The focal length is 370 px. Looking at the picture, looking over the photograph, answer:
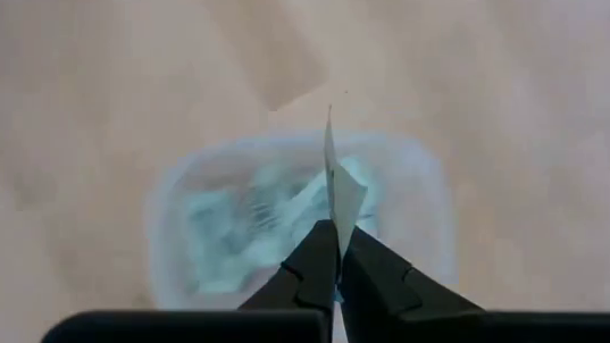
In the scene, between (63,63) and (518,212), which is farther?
(518,212)

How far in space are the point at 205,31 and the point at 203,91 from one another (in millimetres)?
38

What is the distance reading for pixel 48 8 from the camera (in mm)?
201

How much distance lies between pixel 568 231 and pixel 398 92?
0.157 m

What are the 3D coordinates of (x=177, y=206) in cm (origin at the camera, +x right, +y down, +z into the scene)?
(-7.1, 1.9, 20.2)

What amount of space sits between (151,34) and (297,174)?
0.389ft

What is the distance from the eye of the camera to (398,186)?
9.28 inches

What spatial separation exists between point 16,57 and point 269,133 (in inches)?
5.64

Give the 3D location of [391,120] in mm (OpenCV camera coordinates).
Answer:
(56, -33, 242)

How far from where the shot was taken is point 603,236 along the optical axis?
268 millimetres

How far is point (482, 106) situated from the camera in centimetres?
26.0

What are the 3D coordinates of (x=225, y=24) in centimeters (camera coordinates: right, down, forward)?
(-4.9, -9.0, 22.4)

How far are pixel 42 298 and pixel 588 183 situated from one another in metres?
0.358

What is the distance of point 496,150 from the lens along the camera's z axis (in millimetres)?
258

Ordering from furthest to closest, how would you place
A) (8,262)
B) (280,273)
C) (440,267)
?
(440,267)
(8,262)
(280,273)

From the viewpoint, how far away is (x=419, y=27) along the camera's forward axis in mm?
258

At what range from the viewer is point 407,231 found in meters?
0.233

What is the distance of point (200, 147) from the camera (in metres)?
0.210

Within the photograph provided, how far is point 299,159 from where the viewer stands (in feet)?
0.731

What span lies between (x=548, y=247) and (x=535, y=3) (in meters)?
0.185

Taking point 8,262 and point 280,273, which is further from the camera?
point 8,262

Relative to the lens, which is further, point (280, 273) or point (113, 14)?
point (113, 14)

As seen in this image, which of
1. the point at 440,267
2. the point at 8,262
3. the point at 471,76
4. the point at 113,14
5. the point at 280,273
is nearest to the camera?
the point at 280,273
